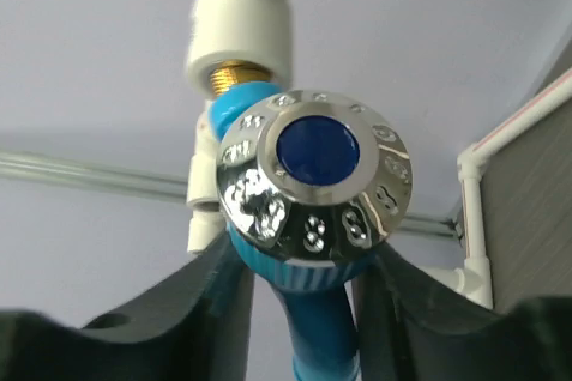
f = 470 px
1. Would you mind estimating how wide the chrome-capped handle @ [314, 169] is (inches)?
About 1.7 in, judging by the image.
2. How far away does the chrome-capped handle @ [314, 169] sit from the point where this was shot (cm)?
That's 9.7 cm.
